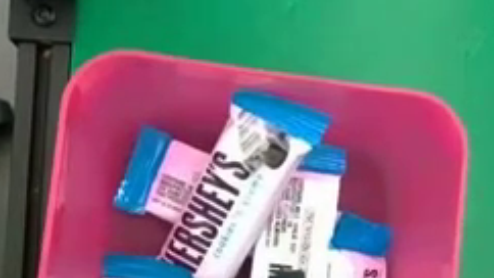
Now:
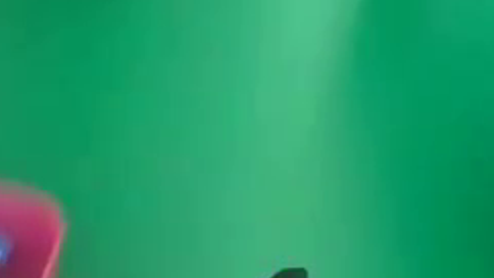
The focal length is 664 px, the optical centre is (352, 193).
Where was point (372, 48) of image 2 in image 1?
out of view
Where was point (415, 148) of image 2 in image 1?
out of view
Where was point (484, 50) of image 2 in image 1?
out of view
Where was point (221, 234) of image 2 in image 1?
out of view
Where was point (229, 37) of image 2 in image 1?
out of view
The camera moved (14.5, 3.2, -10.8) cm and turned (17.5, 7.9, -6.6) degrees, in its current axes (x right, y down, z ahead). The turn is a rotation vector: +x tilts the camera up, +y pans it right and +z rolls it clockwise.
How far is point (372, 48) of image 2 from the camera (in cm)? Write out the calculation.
In image 1: out of view, so can't triangulate
Depth ≈ 51.8 cm
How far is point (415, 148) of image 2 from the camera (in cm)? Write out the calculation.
In image 1: out of view, so can't triangulate
Depth ≈ 49.4 cm
